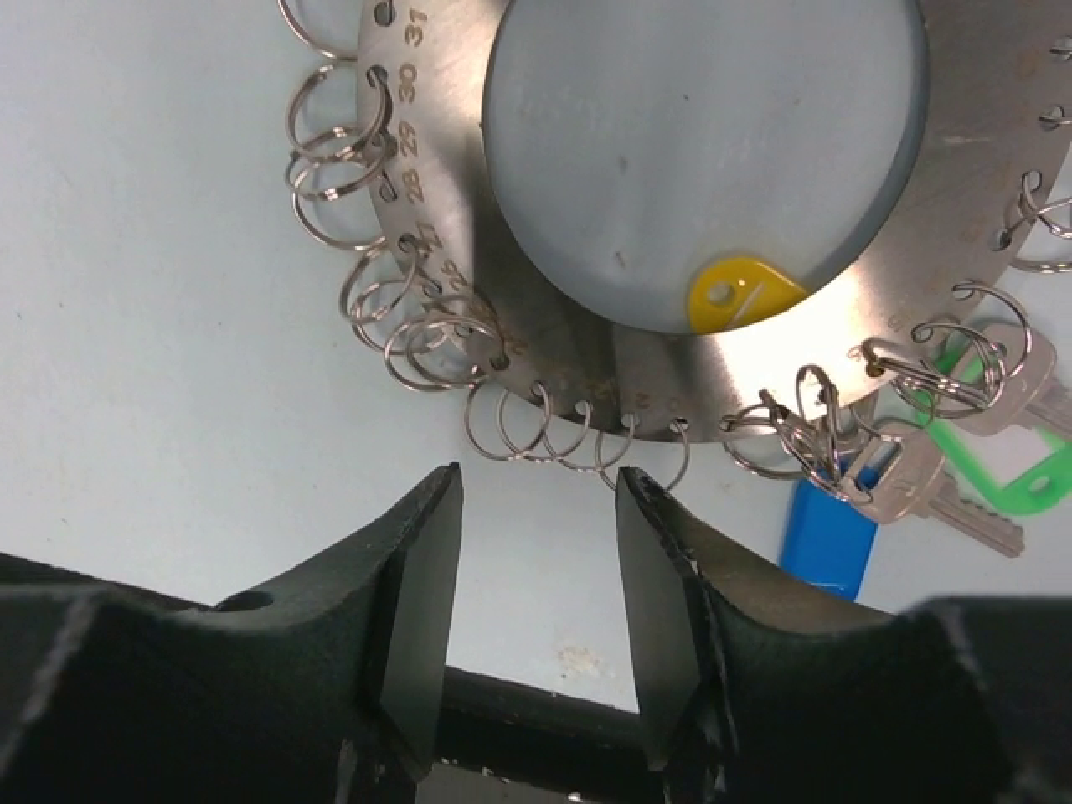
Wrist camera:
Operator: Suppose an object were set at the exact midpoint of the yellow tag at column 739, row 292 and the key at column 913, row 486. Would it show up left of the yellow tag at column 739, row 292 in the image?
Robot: no
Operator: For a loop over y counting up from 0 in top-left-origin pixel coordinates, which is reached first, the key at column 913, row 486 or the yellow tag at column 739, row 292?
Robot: the yellow tag
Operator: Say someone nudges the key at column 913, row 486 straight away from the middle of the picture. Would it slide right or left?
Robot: right
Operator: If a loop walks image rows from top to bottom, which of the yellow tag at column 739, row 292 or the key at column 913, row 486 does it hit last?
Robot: the key
